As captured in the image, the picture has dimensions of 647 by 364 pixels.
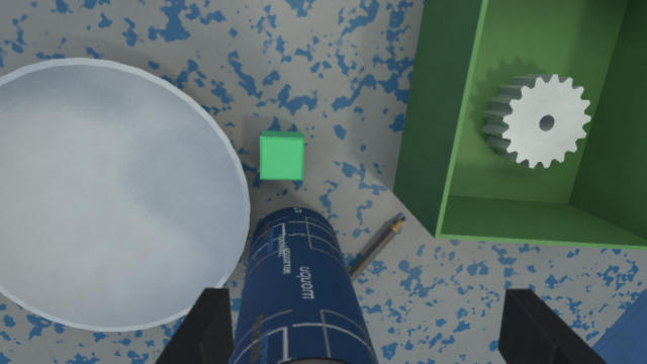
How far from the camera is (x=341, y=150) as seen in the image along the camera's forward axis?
8.83 inches

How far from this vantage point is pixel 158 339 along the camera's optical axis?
0.246m

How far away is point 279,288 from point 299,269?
0.56 inches

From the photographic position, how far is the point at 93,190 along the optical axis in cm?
21.2

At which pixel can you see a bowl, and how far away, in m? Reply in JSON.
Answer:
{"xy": [113, 196], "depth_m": 0.214}

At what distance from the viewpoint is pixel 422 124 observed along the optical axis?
196 millimetres

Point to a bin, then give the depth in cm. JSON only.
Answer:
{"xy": [501, 187], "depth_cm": 23.9}

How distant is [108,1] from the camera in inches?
7.49

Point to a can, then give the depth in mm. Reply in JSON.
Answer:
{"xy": [299, 296], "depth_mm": 136}

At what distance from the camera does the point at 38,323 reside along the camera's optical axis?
23.4 centimetres

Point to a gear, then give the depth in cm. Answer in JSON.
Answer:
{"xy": [525, 114], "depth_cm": 20.4}

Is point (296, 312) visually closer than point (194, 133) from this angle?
Yes

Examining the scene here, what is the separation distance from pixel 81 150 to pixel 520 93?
23.7cm

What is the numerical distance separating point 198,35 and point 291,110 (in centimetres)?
6.2

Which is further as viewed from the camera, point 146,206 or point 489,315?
point 489,315

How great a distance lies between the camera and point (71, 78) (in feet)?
0.592

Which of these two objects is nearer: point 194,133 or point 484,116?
point 194,133

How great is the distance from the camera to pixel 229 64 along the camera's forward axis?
205 mm

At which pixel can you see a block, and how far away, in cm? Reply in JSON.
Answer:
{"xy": [281, 155], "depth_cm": 19.8}

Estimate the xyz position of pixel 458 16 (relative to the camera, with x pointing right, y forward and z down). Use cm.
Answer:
(5.8, 16.4, -7.2)

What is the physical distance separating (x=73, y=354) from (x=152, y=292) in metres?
0.079

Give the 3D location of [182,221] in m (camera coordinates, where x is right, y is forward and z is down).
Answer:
(-0.083, 0.222, 0.023)
